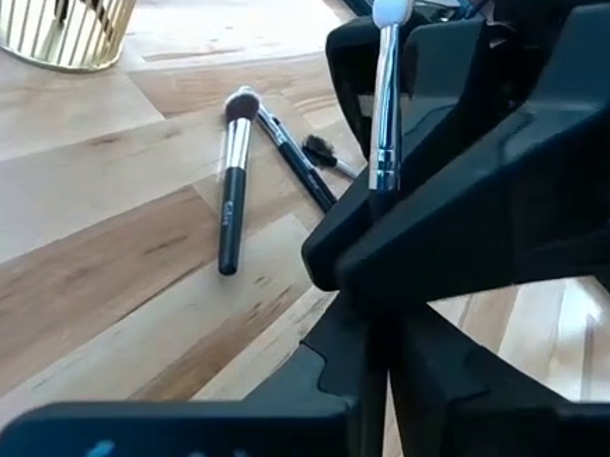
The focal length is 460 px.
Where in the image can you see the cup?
[48,17]

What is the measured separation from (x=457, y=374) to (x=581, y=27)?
0.076 m

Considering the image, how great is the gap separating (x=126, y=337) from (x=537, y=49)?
0.186m

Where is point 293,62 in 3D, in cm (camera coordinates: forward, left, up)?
(40.0, 0.9, 14.5)

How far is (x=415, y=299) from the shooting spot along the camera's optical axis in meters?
0.090

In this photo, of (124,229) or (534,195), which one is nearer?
(534,195)

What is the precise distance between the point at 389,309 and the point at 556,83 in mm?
58

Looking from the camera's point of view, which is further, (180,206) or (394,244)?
(180,206)

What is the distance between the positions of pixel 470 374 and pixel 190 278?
18.3 centimetres

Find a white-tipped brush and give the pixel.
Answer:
(382, 103)

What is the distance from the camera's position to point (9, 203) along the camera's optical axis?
20.0 centimetres

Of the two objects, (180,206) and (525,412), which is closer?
(525,412)

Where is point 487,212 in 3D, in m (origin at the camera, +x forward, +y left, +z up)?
(0.086, -0.036, 0.003)

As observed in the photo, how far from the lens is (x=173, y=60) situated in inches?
12.27

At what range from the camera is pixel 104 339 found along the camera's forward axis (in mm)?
190

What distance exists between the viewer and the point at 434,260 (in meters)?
0.087

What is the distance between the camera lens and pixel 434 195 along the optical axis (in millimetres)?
87

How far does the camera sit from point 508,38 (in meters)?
0.127

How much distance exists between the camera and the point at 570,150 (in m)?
0.086
